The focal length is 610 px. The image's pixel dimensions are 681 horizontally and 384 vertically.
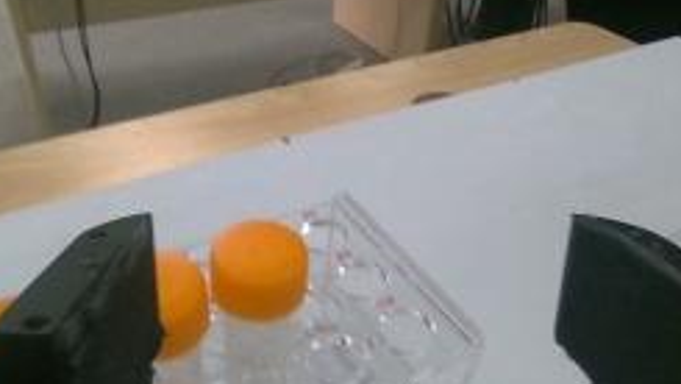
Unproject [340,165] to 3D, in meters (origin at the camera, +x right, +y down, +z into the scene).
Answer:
(-0.001, -0.015, 0.371)

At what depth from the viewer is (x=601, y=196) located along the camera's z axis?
1.198 ft

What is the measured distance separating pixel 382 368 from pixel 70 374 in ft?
0.381

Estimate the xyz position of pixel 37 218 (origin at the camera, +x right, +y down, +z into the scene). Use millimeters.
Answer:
(-162, 14, 311)

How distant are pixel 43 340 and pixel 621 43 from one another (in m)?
0.640

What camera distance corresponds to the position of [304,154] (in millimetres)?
377

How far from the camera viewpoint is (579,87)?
47.7 cm

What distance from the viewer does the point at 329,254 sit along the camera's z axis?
200mm

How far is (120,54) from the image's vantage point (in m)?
2.056

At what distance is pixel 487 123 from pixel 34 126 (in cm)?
155.9

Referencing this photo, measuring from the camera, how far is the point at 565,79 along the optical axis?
48.7 centimetres

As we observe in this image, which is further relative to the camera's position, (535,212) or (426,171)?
(426,171)

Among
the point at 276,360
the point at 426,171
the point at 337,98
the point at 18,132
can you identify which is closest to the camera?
the point at 276,360

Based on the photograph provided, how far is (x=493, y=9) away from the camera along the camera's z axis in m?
1.535

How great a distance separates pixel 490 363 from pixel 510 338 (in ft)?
0.061

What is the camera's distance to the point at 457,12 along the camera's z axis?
1.827 metres

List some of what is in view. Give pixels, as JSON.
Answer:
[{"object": "clear rack", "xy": [404, 329]}]

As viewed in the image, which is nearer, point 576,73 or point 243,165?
point 243,165
